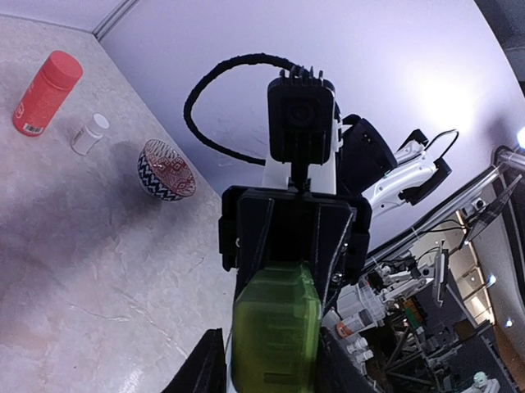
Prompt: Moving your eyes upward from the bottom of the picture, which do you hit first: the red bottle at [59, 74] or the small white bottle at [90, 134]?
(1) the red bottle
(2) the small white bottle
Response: 2

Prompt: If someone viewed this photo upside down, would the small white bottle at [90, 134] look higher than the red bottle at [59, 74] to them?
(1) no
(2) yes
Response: 2

